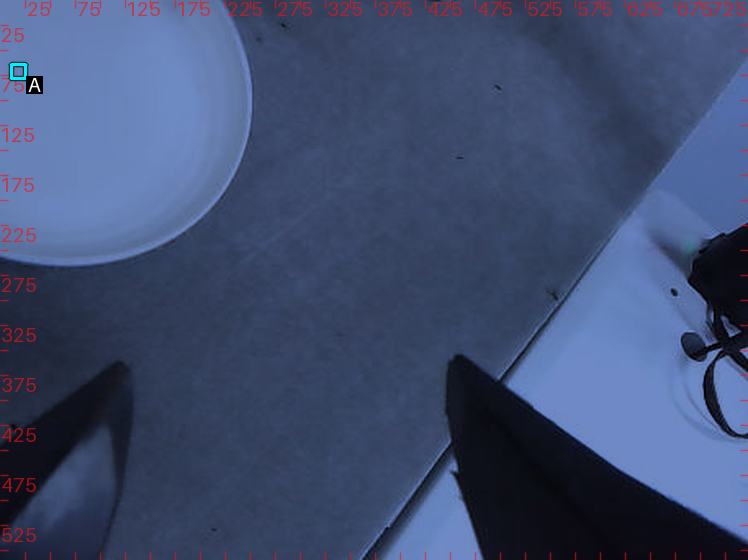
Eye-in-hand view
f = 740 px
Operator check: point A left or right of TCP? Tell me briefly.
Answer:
left
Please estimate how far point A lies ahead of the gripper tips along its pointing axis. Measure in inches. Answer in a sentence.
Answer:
Point A is 11.4 in ahead.
